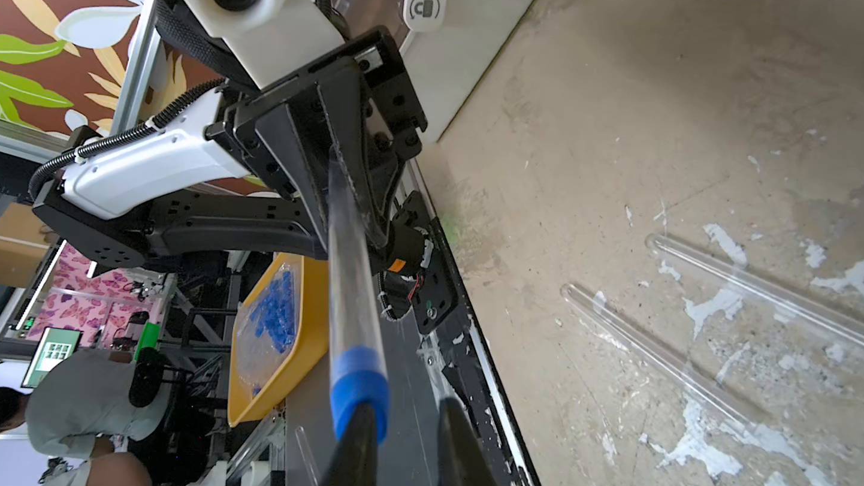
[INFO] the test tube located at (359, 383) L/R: Left.
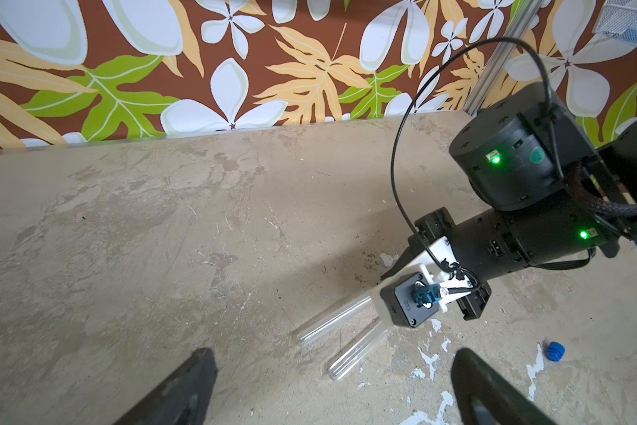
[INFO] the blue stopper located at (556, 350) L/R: Right.
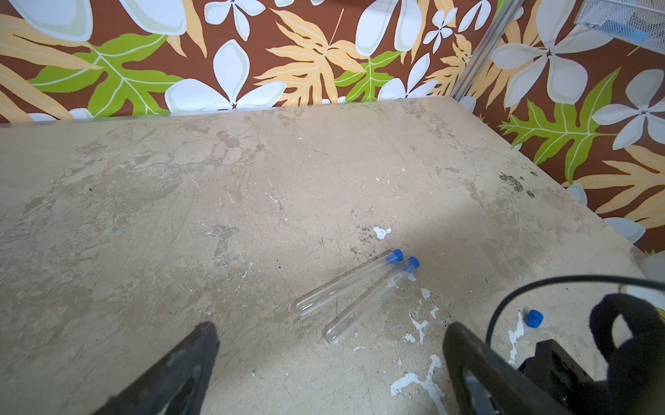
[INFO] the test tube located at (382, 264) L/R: Right.
